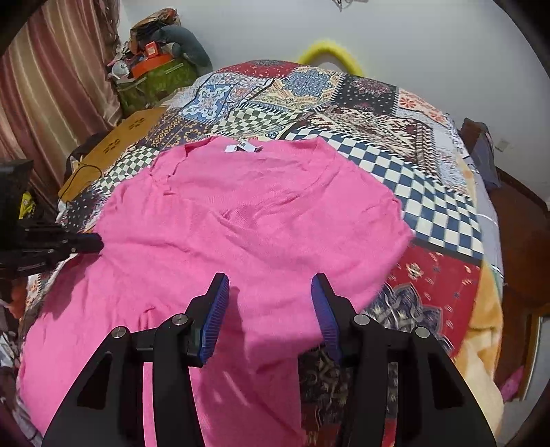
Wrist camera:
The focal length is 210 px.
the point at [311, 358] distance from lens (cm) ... 12.1
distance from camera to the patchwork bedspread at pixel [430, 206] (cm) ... 15.7
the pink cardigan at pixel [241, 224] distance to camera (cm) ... 15.5
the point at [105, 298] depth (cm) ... 14.6
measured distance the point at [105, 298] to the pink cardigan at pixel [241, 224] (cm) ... 14.7
